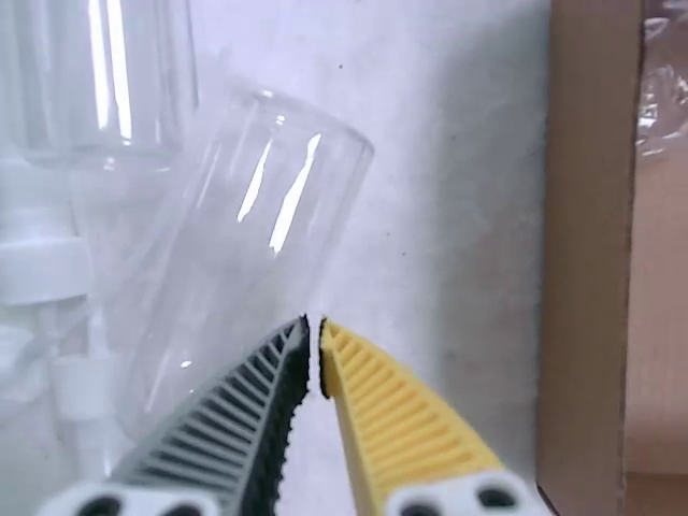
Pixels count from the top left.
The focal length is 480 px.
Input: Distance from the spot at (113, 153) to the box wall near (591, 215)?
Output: 135 mm
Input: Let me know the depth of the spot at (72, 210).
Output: 148 mm
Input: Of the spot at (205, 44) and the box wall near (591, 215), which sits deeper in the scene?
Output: the spot at (205, 44)
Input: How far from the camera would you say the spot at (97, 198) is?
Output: 149 mm
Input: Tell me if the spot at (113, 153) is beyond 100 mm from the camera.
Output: yes
